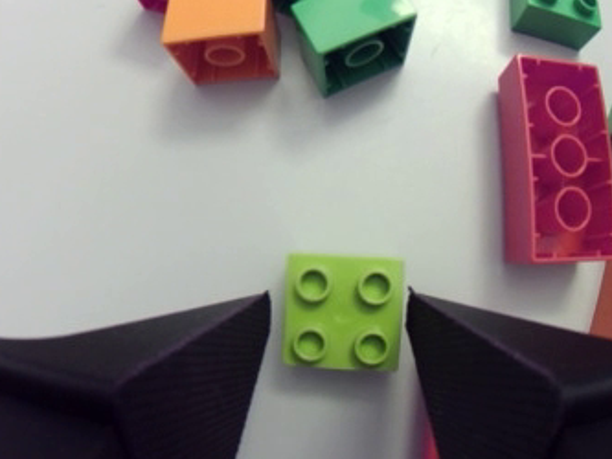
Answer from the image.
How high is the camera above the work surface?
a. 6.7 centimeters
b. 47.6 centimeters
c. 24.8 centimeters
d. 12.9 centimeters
d
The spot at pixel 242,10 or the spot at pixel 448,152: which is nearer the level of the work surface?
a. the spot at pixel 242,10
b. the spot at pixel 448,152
b
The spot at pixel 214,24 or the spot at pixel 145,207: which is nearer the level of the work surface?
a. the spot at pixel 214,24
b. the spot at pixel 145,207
b
